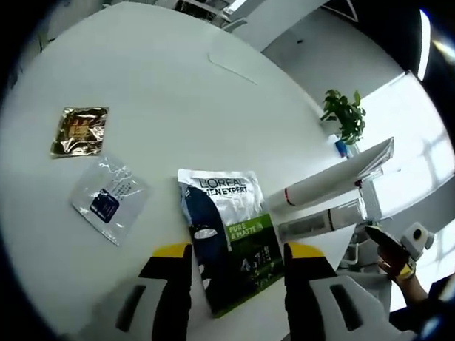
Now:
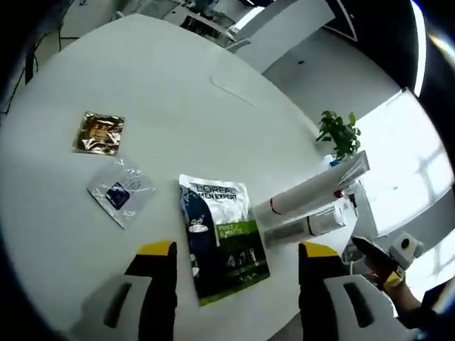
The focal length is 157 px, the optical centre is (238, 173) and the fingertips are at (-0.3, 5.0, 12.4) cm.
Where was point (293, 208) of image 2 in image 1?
[311, 199]
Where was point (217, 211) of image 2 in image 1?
[225, 209]
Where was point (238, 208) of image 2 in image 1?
[249, 203]
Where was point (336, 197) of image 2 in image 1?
[356, 186]
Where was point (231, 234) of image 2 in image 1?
[243, 235]
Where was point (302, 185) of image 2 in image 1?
[320, 174]
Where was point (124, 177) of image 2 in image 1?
[110, 181]
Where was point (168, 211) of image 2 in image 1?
[167, 216]
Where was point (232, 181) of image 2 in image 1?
[240, 170]
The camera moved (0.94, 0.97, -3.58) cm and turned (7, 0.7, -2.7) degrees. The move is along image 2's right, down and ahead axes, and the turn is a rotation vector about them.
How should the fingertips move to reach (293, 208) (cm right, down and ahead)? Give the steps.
Same point in image 1: (311, 199)
Lens distortion: too large to triangulate
Depth ≈ 21.7 cm
Right of the camera ≈ 8.1 cm
Down from the camera ≈ 5.1 cm
From the fingertips = (right, down, depth) - fingertips = (8.1, 5.1, 21.7) - (-0.3, 5.0, 12.4) = (8.4, 0.1, 9.3) cm
If I closed now, would that point be between the fingertips? no
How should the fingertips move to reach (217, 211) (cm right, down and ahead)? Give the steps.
Same point in image 1: (225, 209)
Lens distortion: small
Without the rotation = (225, 209) rotated by (-7, -0.7, 2.7) degrees = (220, 229)
Shift in y = 229 - 211 = 18 px
Pixels from centre = 229 - 173 = 56 px
Depth = (focal length × move down - pixels from centre × move ahead) / shift = (157 × 0.97 - 56 × (-3.58)) / 18 = (152.29 - (-200.48)) / 18 = 352.77 / 18 = 19.6 cm
Right of the camera = (x - centre x) × depth / focal length = (217 - 238) × 19.6 / 157 = -2.6 cm
Down from the camera = (y - centre y) × depth / focal length = (211 - 173) × 19.6 / 157 = 4.7 cm
From the fingertips = (right, down, depth) - fingertips = (-2.6, 4.7, 19.6) - (-0.3, 5.0, 12.4) = (-2.3, -0.3, 7.2) cm
If I closed now, would that point be between the fingertips? no
